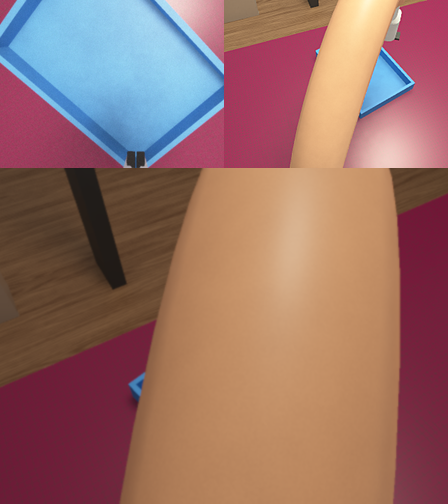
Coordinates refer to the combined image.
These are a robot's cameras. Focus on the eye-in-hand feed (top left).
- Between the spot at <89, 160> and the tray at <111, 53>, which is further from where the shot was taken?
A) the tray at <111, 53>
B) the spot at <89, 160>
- B
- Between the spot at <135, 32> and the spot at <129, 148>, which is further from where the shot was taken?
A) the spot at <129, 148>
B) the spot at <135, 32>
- A
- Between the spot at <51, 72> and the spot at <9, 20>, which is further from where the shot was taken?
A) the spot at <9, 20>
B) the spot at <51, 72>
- B
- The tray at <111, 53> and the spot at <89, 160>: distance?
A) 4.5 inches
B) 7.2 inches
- B
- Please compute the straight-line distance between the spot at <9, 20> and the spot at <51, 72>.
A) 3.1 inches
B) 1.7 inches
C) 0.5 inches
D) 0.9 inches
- A
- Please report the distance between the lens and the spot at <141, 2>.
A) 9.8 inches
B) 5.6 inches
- A
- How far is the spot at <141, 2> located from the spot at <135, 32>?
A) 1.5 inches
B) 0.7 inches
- A
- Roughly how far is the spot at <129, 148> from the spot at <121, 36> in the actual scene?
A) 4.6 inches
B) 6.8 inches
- B
